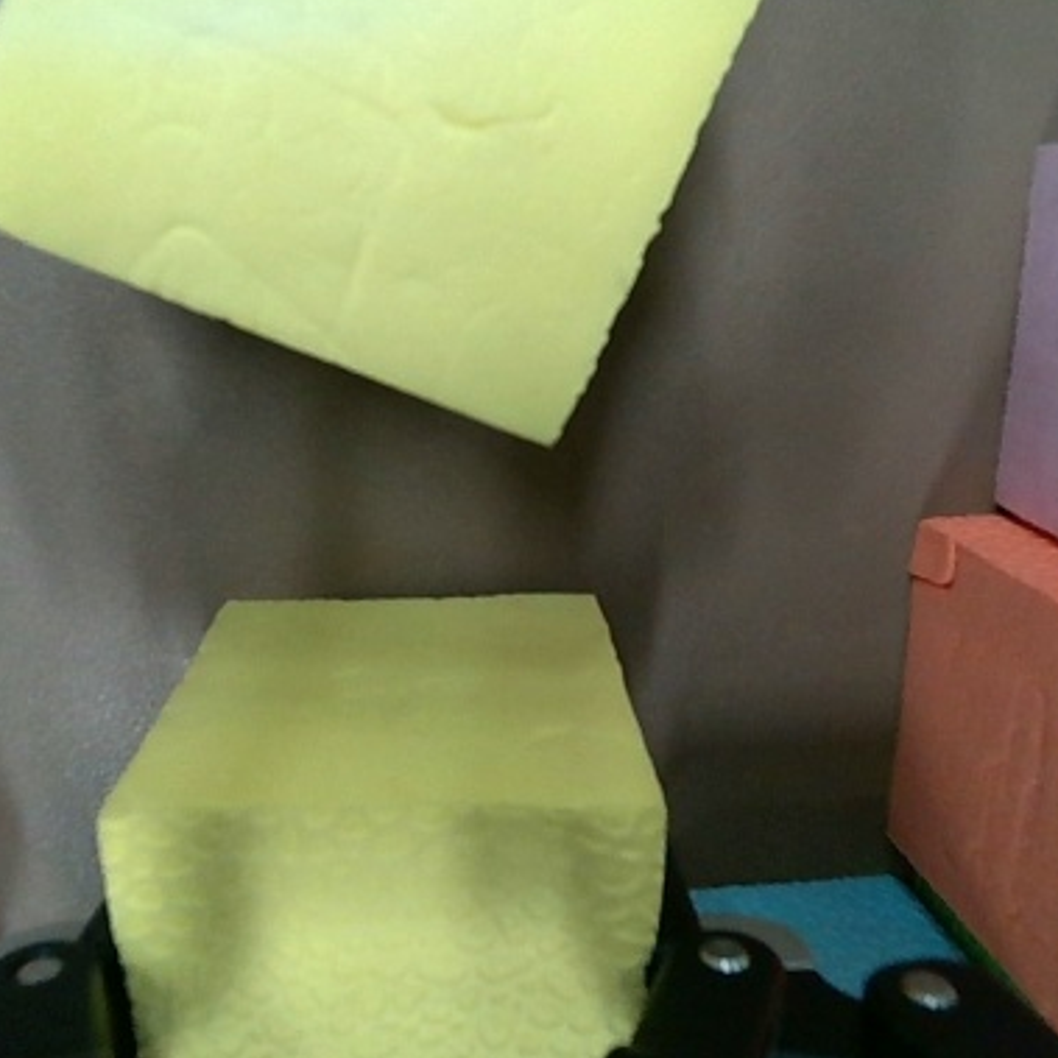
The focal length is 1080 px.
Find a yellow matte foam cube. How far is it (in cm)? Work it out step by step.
Location: (383, 827)
Endpoints: (101, 858), (662, 858)
Size in pixels = 662 − 101 = 561 px
Actual size ≈ 5.9 cm
Depth = focal length × actual size ÷ size in pixels = 1080 × 5.9 ÷ 561 = 11.4 cm
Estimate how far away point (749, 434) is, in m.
0.174
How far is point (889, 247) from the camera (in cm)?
16.9
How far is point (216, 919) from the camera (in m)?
0.114
